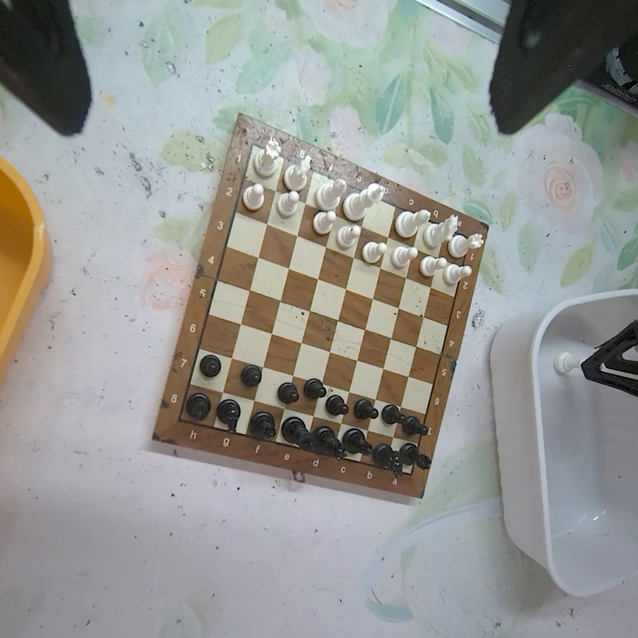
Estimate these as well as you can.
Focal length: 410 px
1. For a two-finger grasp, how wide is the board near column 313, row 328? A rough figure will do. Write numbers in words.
Two hundred thirty-eight millimetres
